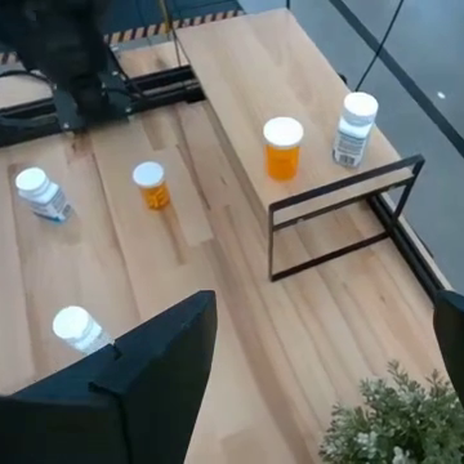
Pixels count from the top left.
What distance is the translucent orange medicine bottle near (x=284, y=128) from the robot's fingertips? Reply in plain English.
392 mm, roughly.
Could you tell me the side and height adjustment to line the gripper up with the white bottle near (x=361, y=105)? Reply in plain English.
Correction is 69 mm to the right and 26 mm up.
How far is the white bottle near (x=361, y=105) in front of your fingers, counting only the gripper's forward direction? Reply in plain English.
It's 401 mm.
